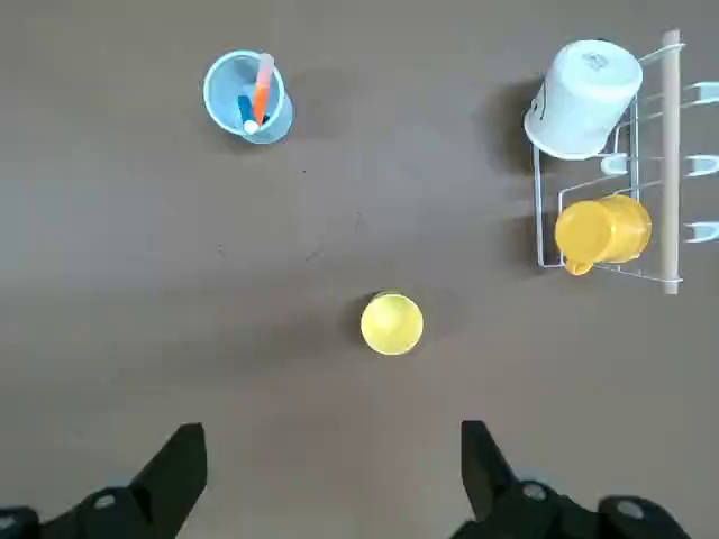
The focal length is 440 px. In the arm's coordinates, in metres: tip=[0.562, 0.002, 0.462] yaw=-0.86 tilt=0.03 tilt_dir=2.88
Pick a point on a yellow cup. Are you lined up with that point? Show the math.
Yellow cup: at (391, 322)
Where the gripper would land: (362, 268)
Offset right in the picture ≈ 0.036 m
Offset up in the picture ≈ -0.060 m
Picture right, in the arm's axes = (cos(yaw), sin(yaw)) = (cos(-0.86), sin(-0.86)) = (0.652, -0.758)
Picture up, in the arm's axes = (-sin(yaw), cos(yaw)) = (0.758, 0.652)
Move = offset right · picture right + offset up · picture up = 0.036 · (0.652, -0.758) + (-0.060) · (0.758, 0.652) = (-0.022, -0.066) m
Goal = tip + move = (0.562, 0.002) + (-0.022, -0.066) = (0.540, -0.064) m
Distance to move = √((-0.022)² + (-0.066)²) = 0.070 m
Lined up (within 0.02 m)? 0.070 ≥ 0.02, so no
